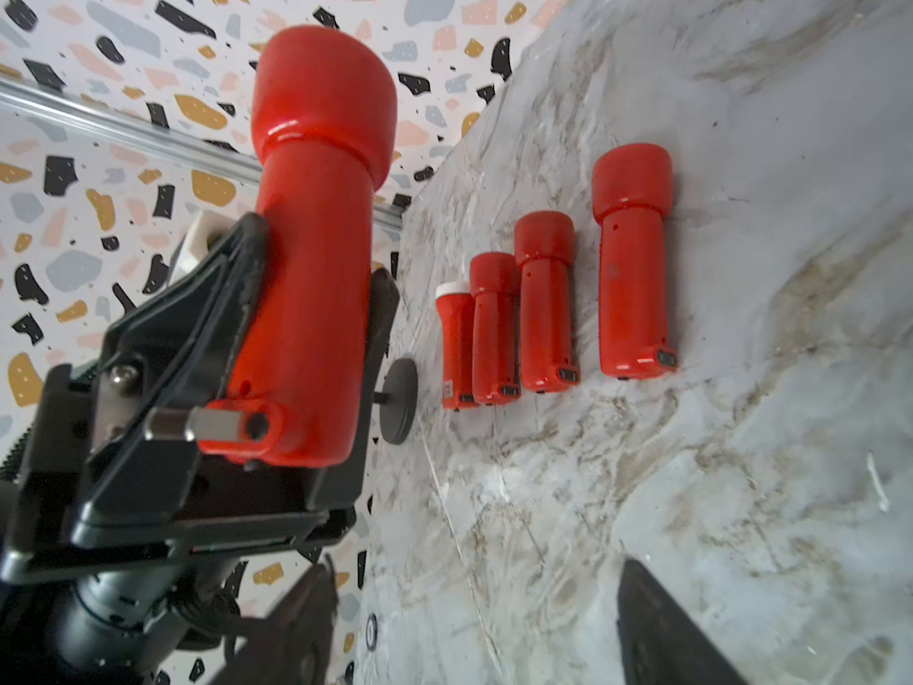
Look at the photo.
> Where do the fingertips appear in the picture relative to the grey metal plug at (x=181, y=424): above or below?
Below
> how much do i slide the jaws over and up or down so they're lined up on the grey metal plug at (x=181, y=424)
Left: 7.4cm, then up: 2.2cm
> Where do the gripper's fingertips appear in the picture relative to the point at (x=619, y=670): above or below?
Above
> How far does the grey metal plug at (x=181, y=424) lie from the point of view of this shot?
About 10.8cm
